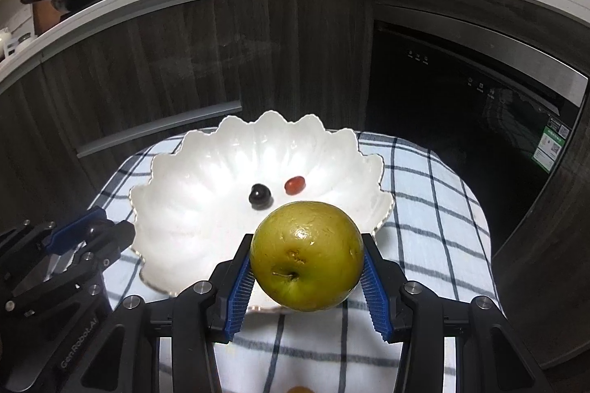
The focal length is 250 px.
1. If one sentence says the white scalloped bowl at (193,210) is not left of centre and another says the white scalloped bowl at (193,210) is not right of centre, which sentence is correct, the second or the first?
1) the second
2) the first
1) the second
2. Trimming one side off the image so that the white scalloped bowl at (193,210) stays in, which side goes, the left or right?
1) left
2) right
2) right
